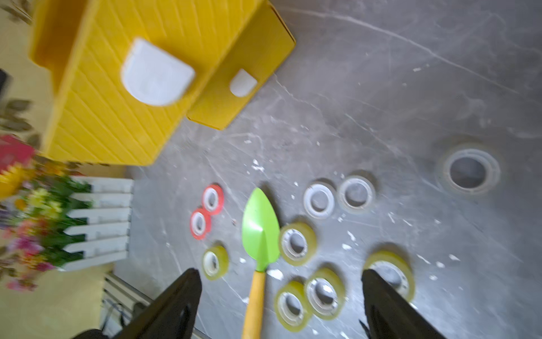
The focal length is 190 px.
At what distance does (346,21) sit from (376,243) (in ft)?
0.870

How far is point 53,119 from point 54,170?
1.457 ft

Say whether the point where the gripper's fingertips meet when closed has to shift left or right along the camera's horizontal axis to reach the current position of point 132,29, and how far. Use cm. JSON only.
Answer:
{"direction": "left", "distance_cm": 8.1}

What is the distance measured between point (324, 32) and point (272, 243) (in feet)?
0.948

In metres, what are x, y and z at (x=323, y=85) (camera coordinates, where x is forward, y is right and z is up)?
(0.263, 0.065, 0.109)

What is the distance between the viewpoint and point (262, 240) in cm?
28.7

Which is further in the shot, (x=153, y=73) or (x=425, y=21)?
(x=425, y=21)

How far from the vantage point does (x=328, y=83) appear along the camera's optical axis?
259mm

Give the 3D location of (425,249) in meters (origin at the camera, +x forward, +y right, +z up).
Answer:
(0.188, 0.147, -0.073)

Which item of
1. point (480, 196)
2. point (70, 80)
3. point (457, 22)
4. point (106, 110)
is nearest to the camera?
point (70, 80)

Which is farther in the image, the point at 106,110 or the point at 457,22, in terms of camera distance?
the point at 457,22

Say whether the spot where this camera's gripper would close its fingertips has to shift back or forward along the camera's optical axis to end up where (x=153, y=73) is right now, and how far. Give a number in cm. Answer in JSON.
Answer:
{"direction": "forward", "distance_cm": 2.5}

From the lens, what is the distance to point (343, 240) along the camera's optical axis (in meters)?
0.229

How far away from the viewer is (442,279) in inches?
7.07

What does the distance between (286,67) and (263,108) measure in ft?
0.221

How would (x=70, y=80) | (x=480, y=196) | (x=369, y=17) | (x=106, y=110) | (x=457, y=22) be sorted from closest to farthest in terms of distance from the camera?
1. (x=70, y=80)
2. (x=106, y=110)
3. (x=480, y=196)
4. (x=457, y=22)
5. (x=369, y=17)

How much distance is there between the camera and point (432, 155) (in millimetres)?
192

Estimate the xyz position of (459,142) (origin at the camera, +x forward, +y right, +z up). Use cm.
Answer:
(18.2, 17.6, 2.5)

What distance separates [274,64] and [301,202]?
198 mm

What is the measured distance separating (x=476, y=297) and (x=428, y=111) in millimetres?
164

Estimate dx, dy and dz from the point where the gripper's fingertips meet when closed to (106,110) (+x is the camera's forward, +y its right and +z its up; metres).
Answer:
(0.035, -0.117, 0.089)

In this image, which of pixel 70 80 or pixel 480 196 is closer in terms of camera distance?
pixel 70 80

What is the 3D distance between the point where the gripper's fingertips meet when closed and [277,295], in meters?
0.188

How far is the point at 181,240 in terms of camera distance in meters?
0.398

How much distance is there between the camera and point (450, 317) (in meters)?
0.174

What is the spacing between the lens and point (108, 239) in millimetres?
481

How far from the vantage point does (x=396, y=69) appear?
0.217 metres
